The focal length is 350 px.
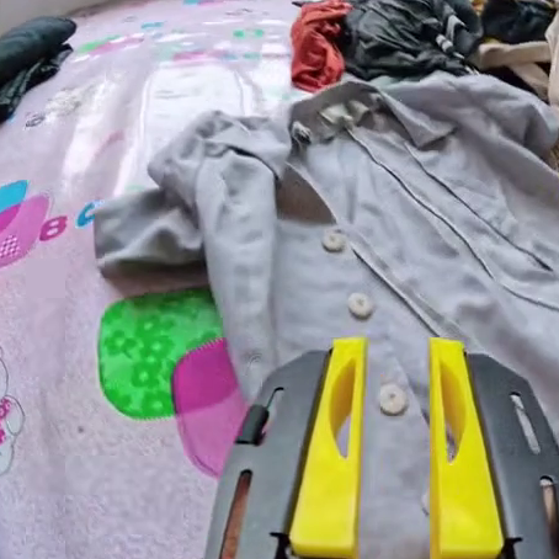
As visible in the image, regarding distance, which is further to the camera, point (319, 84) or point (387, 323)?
point (319, 84)

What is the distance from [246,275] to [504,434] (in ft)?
0.83

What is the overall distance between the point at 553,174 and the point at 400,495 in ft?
1.71

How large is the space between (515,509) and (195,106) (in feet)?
2.32

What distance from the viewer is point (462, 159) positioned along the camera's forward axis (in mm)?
507

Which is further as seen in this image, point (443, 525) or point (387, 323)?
point (387, 323)

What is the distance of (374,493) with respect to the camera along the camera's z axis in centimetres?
22.8

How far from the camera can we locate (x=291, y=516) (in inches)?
2.45

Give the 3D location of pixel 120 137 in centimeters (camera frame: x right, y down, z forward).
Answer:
(-28.1, -24.4, 56.7)

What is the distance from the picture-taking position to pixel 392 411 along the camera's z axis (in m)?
0.27

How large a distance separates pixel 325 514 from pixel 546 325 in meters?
0.37

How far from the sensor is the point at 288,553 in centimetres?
5.7

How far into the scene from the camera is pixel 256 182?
38.1 centimetres

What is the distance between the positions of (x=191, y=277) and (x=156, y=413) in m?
0.14

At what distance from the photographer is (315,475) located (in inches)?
2.73

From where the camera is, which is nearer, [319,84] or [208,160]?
[208,160]

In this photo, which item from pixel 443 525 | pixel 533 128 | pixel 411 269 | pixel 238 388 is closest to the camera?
pixel 443 525

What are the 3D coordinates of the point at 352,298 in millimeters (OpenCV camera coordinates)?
(73, 18, 345)

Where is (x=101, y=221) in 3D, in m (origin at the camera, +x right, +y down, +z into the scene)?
(-0.203, -0.070, 0.382)

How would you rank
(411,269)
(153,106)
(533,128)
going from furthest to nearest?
1. (153,106)
2. (533,128)
3. (411,269)

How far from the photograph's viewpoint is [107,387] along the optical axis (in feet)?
0.97

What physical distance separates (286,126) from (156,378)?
36.9 centimetres

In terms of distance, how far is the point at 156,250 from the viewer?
1.152 feet
